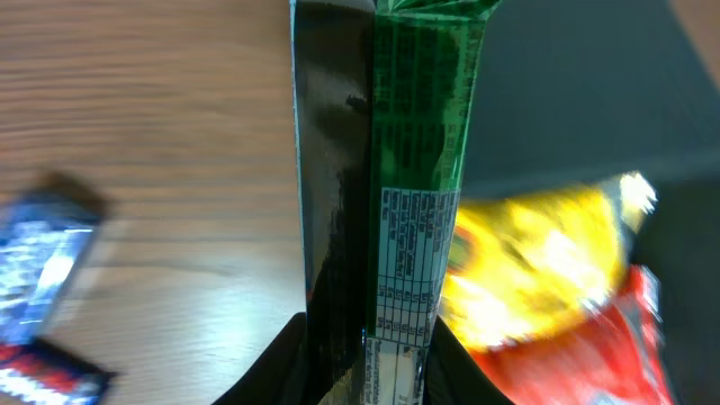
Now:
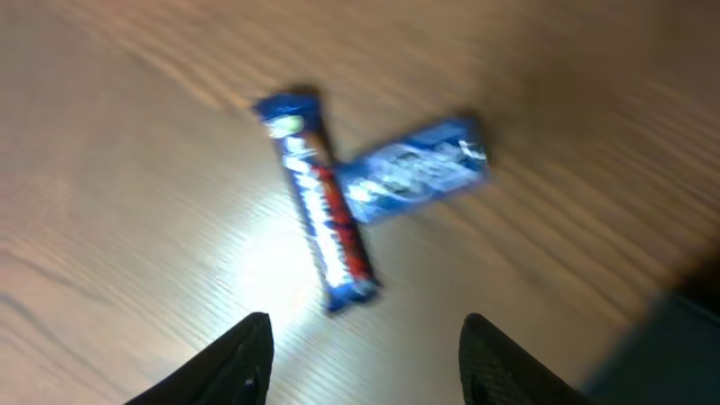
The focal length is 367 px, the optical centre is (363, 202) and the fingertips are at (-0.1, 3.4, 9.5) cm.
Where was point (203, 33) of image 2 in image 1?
out of view
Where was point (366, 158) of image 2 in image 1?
out of view
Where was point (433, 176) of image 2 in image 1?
[37, 258]
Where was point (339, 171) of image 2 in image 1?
out of view
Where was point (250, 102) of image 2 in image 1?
out of view
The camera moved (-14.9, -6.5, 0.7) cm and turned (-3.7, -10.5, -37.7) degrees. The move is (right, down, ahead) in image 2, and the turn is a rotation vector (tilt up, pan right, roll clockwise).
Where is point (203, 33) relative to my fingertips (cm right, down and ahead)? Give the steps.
Match in image 1: out of view, so can't triangulate
Depth ≈ 23.5 cm
Right of the camera ≈ -10.4 cm
Down from the camera ≈ -11.0 cm
From the fingertips = (right, down, depth) - fingertips = (-10.4, -11.0, 23.5) - (-0.1, 3.4, 9.5) = (-10.3, -14.4, 14.0) cm
Between the fingers? no
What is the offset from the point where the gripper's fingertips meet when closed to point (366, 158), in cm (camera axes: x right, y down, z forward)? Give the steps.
Match in image 1: out of view, so can't triangulate
Depth ≈ 21.1 cm
Right of the camera = (x - centre x) · depth / focal length = (366 - 363) · 21.1 / 367 = 0.2 cm
Down from the camera = (y - centre y) · depth / focal length = (158 - 202) · 21.1 / 367 = -2.5 cm
From the fingertips = (right, down, depth) - fingertips = (0.2, -2.5, 21.1) - (-0.1, 3.4, 9.5) = (0.3, -5.9, 11.6) cm
Between the fingers? no
